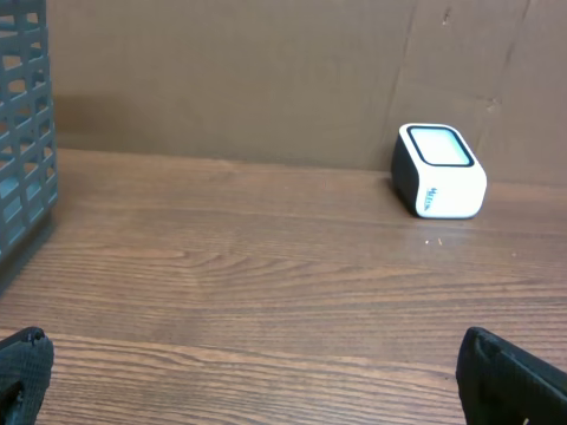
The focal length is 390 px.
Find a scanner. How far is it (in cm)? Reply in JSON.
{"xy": [441, 172], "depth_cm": 47.0}
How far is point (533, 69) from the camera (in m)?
0.531
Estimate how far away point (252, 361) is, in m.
0.292
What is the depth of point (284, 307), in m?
0.344
